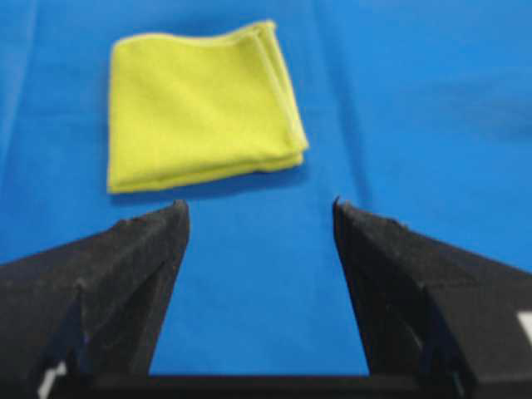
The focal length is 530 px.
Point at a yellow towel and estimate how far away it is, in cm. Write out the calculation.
Location: (204, 110)
Endpoints: (109, 118), (293, 91)
Size in pixels = sqrt((293 - 109)^2 + (118 - 91)^2) = 186 px
True size: about 14.6 cm
Depth = focal length * true size / size in pixels = 530 * 14.6 / 186 = 41.6 cm
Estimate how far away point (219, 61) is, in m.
0.434
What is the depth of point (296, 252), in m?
0.367
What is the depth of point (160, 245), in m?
0.133
